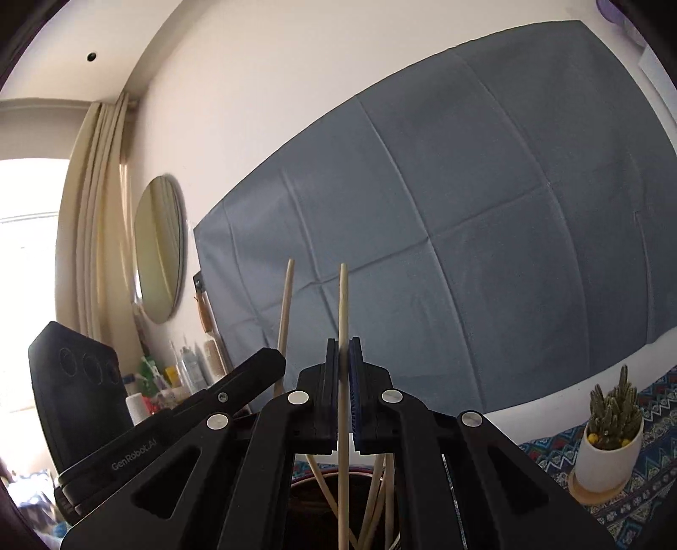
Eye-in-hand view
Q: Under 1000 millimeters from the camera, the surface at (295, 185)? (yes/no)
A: Yes
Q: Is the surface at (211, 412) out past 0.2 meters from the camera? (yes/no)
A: No
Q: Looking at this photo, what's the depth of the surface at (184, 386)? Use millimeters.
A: Close to 734 millimeters.
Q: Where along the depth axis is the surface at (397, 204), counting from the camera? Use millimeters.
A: Its depth is about 384 millimeters.
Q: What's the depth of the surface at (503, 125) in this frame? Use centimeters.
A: I'd estimate 28.1 centimeters.
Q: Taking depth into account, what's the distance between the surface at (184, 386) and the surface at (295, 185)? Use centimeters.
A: Around 74.9 centimeters.
